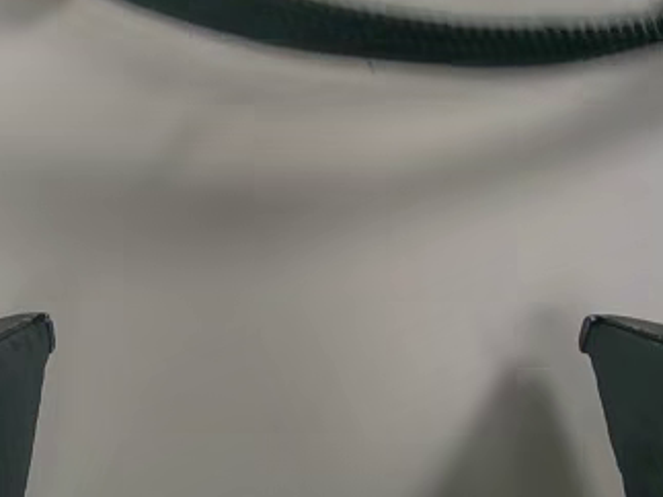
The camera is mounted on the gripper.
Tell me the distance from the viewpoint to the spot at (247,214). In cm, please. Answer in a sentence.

From the look of it, the spot at (247,214) is 13.2 cm from the camera.

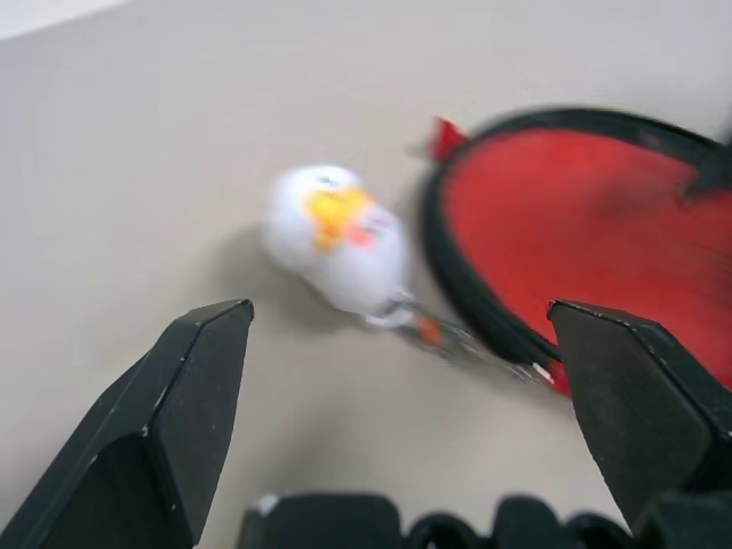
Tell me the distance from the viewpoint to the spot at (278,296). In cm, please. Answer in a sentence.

From the look of it, the spot at (278,296) is 20.0 cm from the camera.

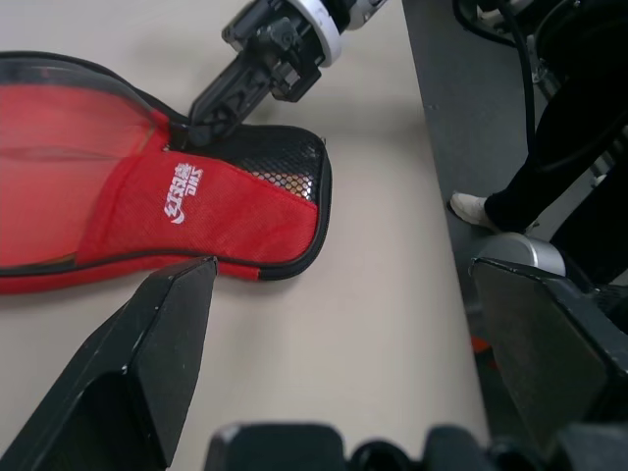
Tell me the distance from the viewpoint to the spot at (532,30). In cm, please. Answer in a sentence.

From the look of it, the spot at (532,30) is 26.6 cm from the camera.

